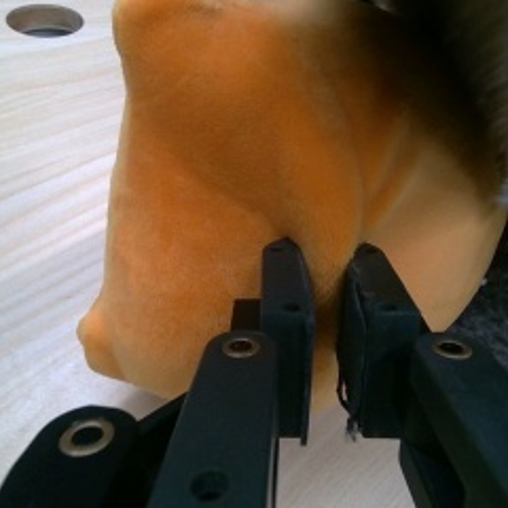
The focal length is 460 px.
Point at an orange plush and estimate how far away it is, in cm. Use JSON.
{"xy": [303, 132], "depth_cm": 9.1}
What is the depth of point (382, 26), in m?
0.112
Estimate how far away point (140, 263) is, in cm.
11.5
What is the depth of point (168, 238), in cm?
10.7
